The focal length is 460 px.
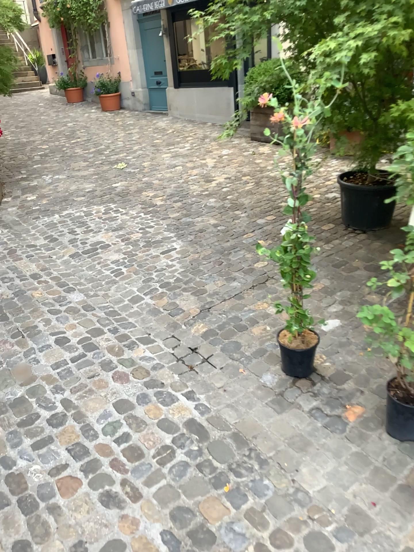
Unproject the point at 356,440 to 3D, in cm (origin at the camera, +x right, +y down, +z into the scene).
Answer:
(63, 72, 194)

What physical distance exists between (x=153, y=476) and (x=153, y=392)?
19.7 inches

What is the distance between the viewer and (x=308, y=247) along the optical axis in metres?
2.07

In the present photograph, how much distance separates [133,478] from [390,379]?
111cm

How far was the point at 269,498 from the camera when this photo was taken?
1.68 m

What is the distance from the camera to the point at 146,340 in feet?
8.69

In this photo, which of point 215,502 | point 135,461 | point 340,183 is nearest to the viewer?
point 215,502

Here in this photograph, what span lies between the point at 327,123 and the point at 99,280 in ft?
6.47

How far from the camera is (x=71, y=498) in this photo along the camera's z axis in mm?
1715

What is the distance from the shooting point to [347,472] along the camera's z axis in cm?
180

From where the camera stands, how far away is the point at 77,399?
2.20 meters

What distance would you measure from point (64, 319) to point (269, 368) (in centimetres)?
133

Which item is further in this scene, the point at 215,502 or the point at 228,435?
the point at 228,435

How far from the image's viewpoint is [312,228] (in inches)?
157

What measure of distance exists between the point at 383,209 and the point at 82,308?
2602 millimetres

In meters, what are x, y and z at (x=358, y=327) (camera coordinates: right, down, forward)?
(0.86, 0.33, 2.58)

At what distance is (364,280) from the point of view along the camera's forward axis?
3098mm

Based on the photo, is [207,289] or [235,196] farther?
[235,196]

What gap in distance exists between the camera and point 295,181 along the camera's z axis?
1.85 meters

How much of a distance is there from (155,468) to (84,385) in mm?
653

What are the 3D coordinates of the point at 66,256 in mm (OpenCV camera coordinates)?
(-1150, -110, 3773)

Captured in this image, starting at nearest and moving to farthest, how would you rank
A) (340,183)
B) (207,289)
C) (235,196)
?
(207,289) < (340,183) < (235,196)
